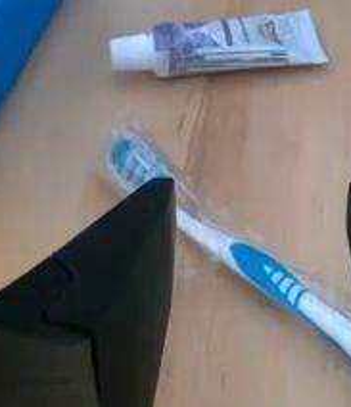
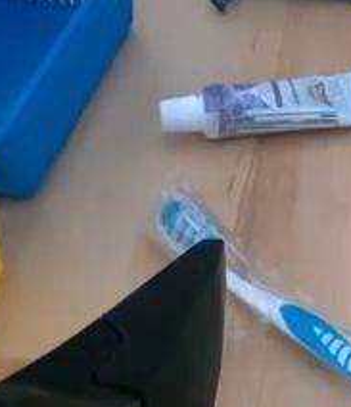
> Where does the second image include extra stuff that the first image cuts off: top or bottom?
top
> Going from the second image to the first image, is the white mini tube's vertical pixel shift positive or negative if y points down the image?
negative
